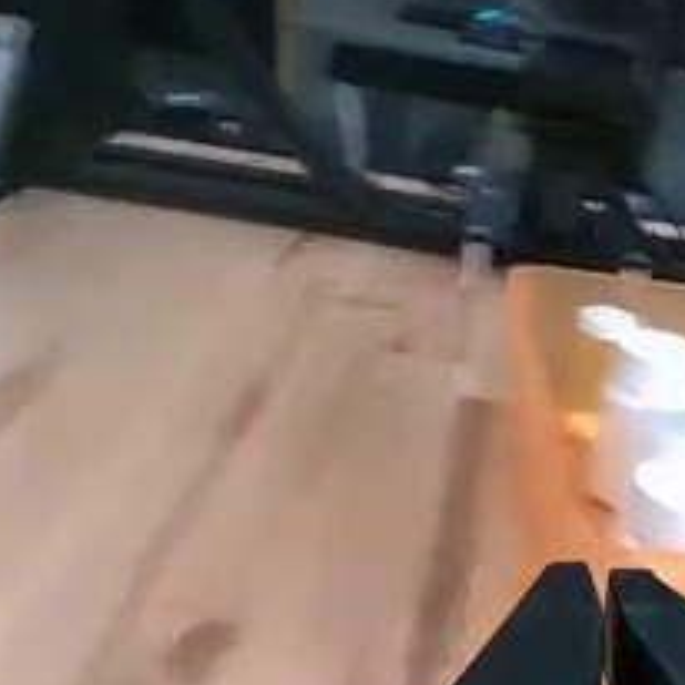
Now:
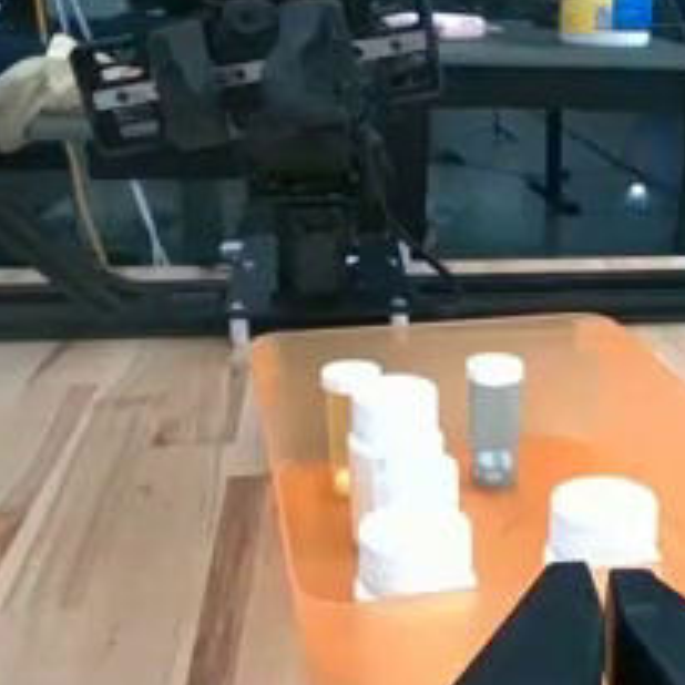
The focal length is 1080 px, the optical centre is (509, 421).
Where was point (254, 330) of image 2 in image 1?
[499, 257]
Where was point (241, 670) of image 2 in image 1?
[475, 588]
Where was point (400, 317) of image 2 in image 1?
[637, 272]
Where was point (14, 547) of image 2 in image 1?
[260, 421]
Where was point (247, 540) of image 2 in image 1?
[479, 462]
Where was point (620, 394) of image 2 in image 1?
out of view
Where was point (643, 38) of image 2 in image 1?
out of view
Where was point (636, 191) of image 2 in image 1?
out of view
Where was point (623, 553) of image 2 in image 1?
out of view
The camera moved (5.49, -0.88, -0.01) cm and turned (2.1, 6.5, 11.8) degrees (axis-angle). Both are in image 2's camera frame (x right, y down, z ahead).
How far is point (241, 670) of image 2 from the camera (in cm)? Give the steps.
Match in image 1: (475, 588)
Lens distortion: small
Corrected for the turn = (475, 588) rotated by (-2.1, -6.5, -11.8) degrees = (391, 646)
Parallax in x = 391 - 241 = 150 px
Pixels from centre = 391 - 509 = -118 px
Depth = (focal length × move right - pixels from centre × move ahead) / parallax = (1080 × 5.49 - (-118) × (-0.01)) / 150 = (5929.2 - 1.18) / 150 = 5928.02 / 150 = 39.5 cm
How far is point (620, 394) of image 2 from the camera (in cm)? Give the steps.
Match in image 1: out of view, so can't triangulate
Depth by eye ≈ 54.6 cm
